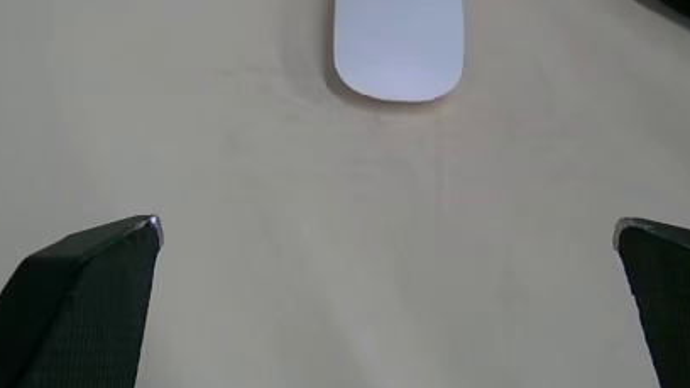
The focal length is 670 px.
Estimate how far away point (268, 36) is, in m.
0.29
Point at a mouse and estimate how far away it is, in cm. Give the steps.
Position in the image: (398, 22)
Edges: (332, 23), (464, 23)
Apparent span = 464 - 332 = 132 px
Actual span ≈ 5.7 cm
Distance = focal length × actual span / apparent span = 670 × 5.7 / 132 = 28.9 cm
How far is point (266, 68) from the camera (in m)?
0.27
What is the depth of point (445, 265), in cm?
21.3
